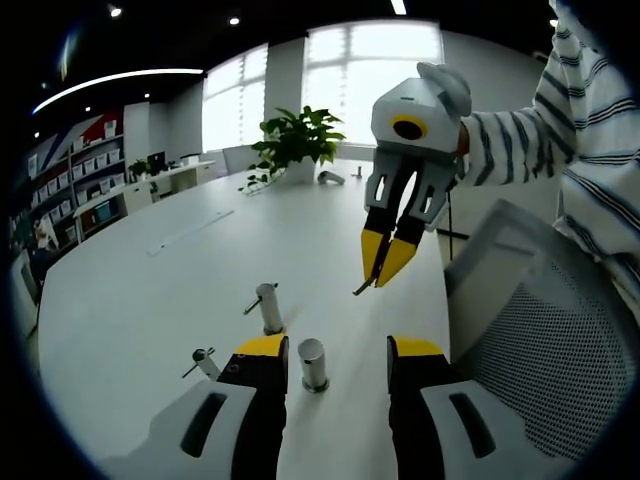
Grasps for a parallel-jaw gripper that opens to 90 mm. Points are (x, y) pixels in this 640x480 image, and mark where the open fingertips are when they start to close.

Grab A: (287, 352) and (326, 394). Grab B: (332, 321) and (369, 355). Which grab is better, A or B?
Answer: A

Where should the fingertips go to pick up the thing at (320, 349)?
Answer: [[288, 369], [336, 366]]

